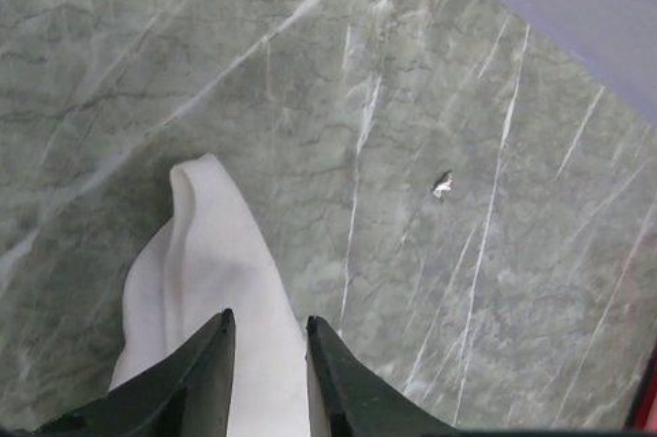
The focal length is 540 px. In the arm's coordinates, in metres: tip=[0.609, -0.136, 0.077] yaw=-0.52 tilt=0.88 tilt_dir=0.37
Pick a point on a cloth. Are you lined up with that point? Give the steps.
Cloth: at (205, 265)
Spot straight below the gripper: (192, 287)
Gap right in the picture ≈ 0.004 m
Gap up in the picture ≈ 0.008 m
Picture right, in the arm's axes = (cos(yaw), sin(yaw)) = (cos(-0.52), sin(-0.52)) = (0.868, -0.497)
Picture up, in the arm's axes = (-sin(yaw), cos(yaw)) = (0.497, 0.868)
Move = gap right · picture right + gap up · picture up = 0.004 · (0.868, -0.497) + 0.008 · (0.497, 0.868) = (0.007, 0.005) m
Goal = tip + move = (0.609, -0.136) + (0.007, 0.005) = (0.616, -0.131) m
Distance to move = √(0.007² + 0.005²) = 0.009 m
Lined up (within 0.02 m)? 0.009 < 0.02, so yes
